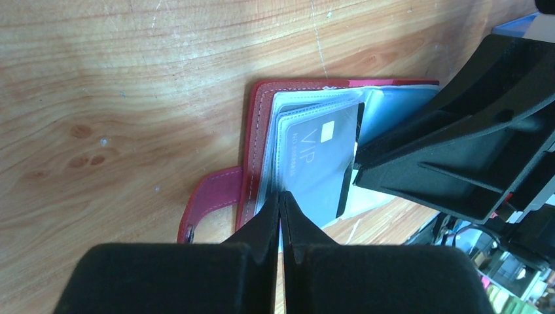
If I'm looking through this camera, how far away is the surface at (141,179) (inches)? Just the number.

4.2

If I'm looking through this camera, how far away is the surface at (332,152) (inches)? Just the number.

6.3

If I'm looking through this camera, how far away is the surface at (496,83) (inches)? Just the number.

6.7

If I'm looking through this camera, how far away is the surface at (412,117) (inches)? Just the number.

7.2

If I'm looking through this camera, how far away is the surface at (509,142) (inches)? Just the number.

6.2

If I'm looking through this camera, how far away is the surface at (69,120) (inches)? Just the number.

3.3

